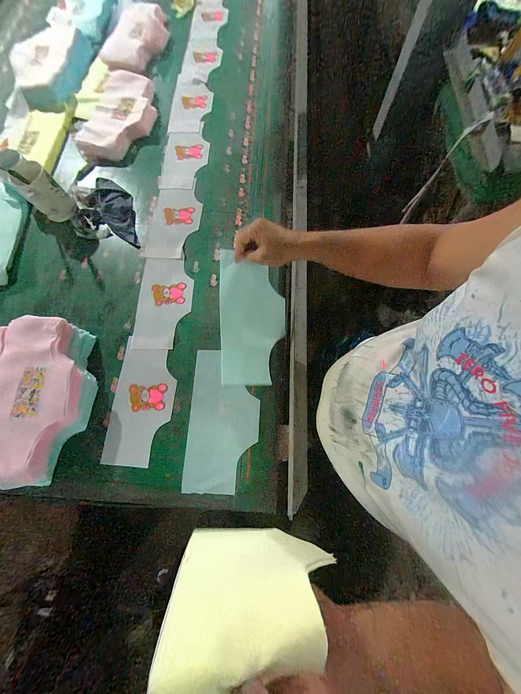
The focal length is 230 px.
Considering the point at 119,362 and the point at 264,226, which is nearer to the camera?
the point at 264,226

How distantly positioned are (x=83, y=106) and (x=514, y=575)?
4.718 ft

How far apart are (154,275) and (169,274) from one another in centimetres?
4.2

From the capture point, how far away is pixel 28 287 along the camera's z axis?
61.4 centimetres

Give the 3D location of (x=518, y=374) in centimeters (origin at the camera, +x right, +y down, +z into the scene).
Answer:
(19.1, 2.0, 17.1)

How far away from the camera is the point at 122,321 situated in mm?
584

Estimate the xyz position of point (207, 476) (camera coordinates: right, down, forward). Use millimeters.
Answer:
(-111, 268, 478)

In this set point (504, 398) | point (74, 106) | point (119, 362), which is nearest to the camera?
point (504, 398)

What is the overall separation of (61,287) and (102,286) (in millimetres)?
109

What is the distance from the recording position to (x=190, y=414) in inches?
20.54

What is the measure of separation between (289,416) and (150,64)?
1.306 m

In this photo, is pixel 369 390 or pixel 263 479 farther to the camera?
pixel 263 479

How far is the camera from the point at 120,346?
1.846 feet

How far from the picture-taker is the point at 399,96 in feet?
3.295

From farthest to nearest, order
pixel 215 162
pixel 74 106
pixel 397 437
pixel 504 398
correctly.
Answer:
pixel 74 106 > pixel 215 162 > pixel 397 437 > pixel 504 398

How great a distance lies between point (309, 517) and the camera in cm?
45.0

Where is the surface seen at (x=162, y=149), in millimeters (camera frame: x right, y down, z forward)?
(-313, -631, 736)

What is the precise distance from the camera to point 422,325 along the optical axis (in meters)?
0.270

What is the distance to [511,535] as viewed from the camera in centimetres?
16.0

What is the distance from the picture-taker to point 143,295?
607mm

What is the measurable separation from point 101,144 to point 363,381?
0.988m

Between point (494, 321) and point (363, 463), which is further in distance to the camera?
point (363, 463)

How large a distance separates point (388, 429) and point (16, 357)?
694 mm
